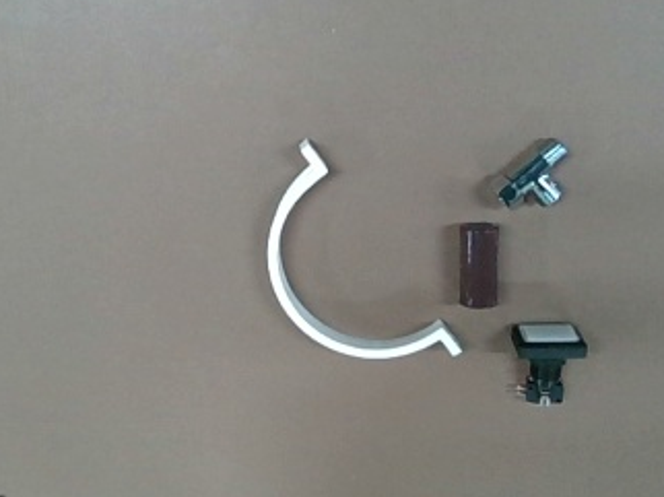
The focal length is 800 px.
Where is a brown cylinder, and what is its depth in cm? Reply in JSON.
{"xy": [477, 234], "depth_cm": 59.3}
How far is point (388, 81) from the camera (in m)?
0.593
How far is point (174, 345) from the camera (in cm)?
65.3
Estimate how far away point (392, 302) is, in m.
0.631
